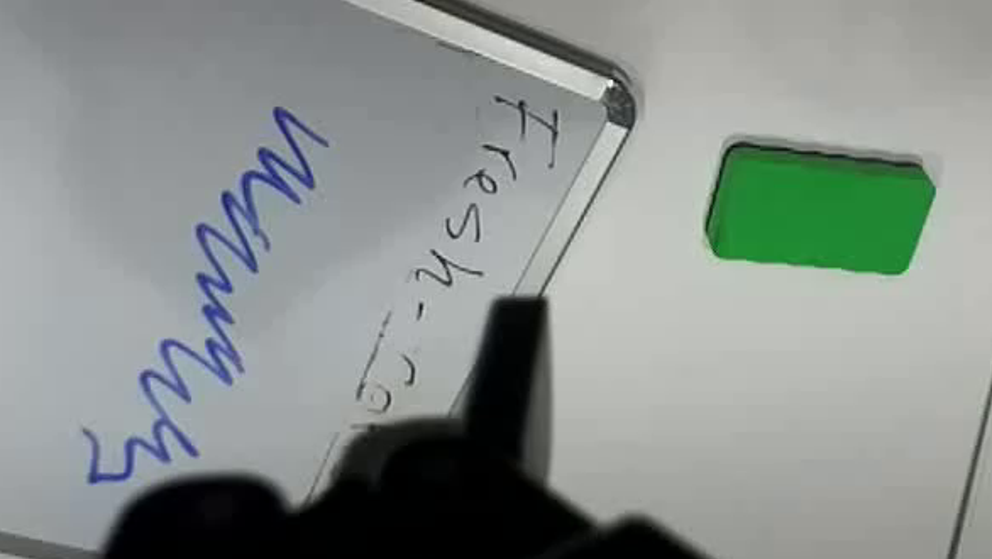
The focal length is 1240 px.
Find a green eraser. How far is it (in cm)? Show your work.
Position in the image: (821, 212)
Endpoints: (712, 198), (922, 222)
Span in the image = √((922 − 712)² + (222 − 198)²) = 211 px
Actual span ≈ 10.8 cm
Distance from the camera = focal length × actual span / span in the image = 1240 × 10.8 / 211 = 63.5 cm
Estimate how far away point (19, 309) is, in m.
0.570
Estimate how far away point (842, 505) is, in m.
0.728
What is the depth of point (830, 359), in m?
0.671
